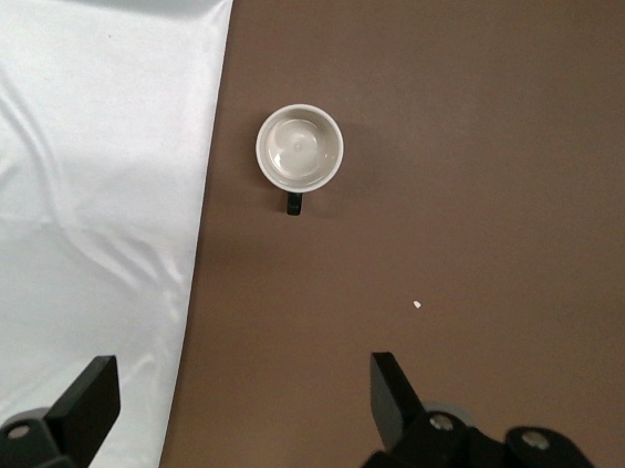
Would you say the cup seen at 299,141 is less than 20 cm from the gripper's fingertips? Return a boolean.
false
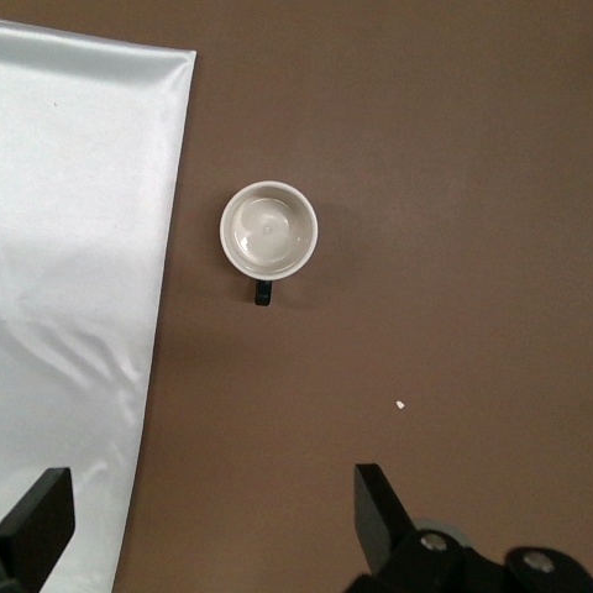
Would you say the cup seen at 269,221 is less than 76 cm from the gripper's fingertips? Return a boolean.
true
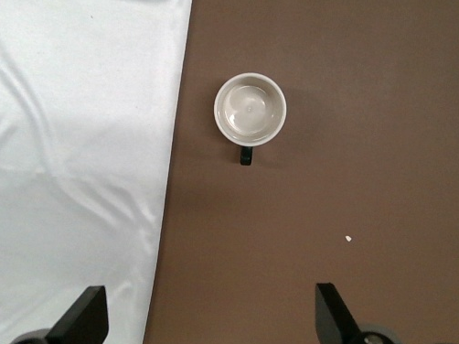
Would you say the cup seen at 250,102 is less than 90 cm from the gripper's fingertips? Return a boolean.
true
